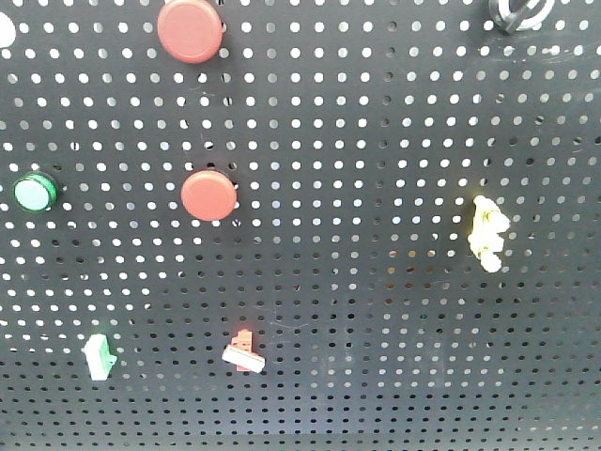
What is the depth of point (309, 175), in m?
0.35
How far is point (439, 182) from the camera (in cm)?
35.1
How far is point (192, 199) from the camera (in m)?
0.33
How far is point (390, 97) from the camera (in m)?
0.32
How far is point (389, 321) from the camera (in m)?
0.41
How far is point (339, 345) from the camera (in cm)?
42.0
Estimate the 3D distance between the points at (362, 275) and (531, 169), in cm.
15.3
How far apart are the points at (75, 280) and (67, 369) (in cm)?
10.3
